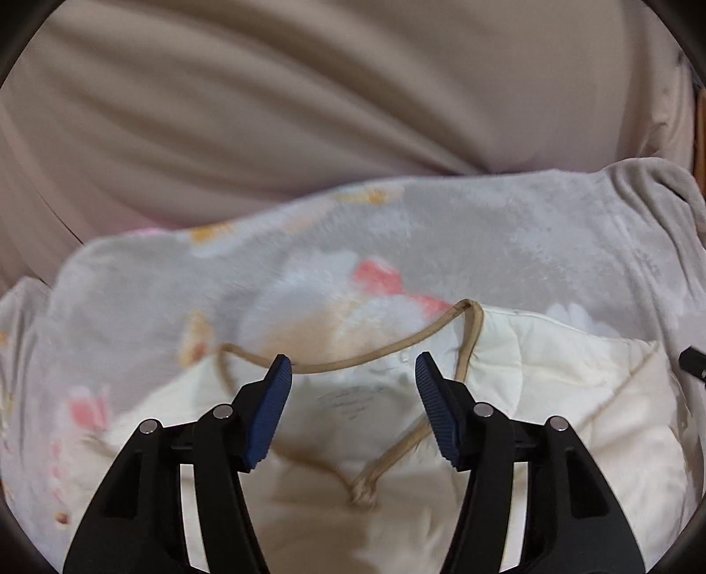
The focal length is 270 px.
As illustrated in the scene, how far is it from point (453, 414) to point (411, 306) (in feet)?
0.385

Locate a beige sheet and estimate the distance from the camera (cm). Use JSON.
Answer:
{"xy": [273, 111], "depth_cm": 23.6}

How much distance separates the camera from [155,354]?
20.9cm

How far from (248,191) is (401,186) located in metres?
0.191

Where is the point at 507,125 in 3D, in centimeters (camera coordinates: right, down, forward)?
(21.0, -21.7, 27.0)

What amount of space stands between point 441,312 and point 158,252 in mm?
338

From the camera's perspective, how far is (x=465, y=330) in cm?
16.0

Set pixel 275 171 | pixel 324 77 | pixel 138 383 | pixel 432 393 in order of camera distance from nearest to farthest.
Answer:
pixel 432 393 → pixel 138 383 → pixel 324 77 → pixel 275 171

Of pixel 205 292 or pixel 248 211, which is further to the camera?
pixel 248 211

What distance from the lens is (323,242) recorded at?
9.68 inches

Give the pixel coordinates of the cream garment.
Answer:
(551, 398)

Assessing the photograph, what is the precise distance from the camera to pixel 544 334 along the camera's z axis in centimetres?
13.9

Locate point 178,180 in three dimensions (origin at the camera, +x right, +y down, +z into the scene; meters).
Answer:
(-0.223, -0.139, 0.282)

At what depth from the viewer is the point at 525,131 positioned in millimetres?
275

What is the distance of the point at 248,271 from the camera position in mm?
254

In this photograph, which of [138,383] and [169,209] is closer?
[138,383]

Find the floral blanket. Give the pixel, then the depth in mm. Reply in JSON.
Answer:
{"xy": [485, 230], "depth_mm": 228}

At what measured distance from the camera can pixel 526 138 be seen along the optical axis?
284 millimetres

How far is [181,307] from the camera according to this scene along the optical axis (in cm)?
24.6

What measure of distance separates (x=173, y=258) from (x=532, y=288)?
0.386 metres

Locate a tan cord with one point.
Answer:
(373, 357)
